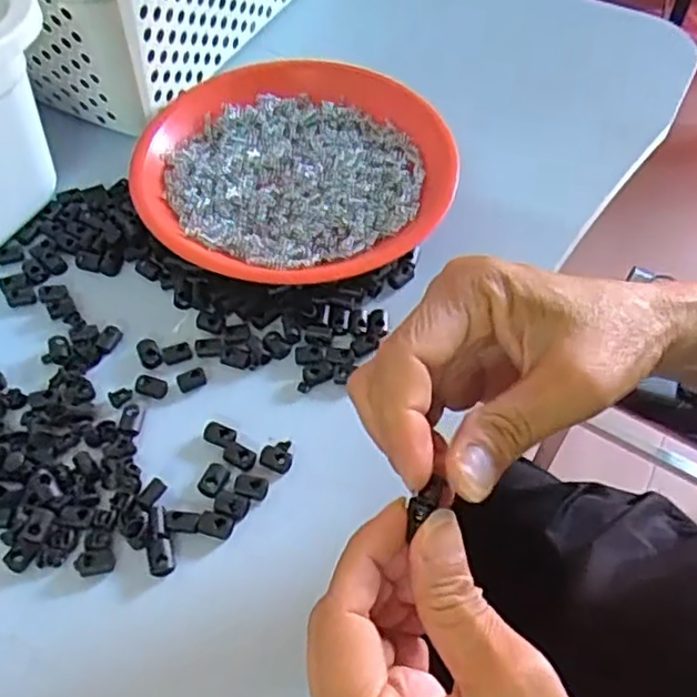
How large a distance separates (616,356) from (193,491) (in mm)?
198

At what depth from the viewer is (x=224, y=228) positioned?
0.42 m

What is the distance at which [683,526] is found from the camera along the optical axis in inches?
21.11

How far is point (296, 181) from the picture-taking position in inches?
17.85

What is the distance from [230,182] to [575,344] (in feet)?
0.88

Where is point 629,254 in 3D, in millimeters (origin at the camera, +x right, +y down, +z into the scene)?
(563, -188, 1451)

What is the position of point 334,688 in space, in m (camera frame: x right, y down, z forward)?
(-0.004, 0.097, 0.206)

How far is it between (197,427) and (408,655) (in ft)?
0.53

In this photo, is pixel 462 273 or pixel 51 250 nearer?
pixel 462 273

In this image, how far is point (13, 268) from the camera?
0.42 m

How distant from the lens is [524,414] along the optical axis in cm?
24.2

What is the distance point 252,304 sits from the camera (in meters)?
0.40

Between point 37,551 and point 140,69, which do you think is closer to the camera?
point 37,551

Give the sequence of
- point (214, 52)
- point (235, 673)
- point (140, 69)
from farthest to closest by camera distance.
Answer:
1. point (214, 52)
2. point (140, 69)
3. point (235, 673)

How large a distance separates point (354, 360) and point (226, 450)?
0.272 feet

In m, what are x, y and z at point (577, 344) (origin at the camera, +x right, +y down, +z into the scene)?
(0.079, -0.001, 0.249)

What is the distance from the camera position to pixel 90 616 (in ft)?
0.99

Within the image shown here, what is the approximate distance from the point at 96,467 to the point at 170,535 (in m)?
0.05

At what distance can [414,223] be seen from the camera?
42.4 cm

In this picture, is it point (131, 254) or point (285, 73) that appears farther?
point (285, 73)

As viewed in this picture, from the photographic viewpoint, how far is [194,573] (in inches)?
12.39

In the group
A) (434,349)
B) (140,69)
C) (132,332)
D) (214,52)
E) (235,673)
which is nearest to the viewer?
(434,349)

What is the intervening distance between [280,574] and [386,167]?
260mm
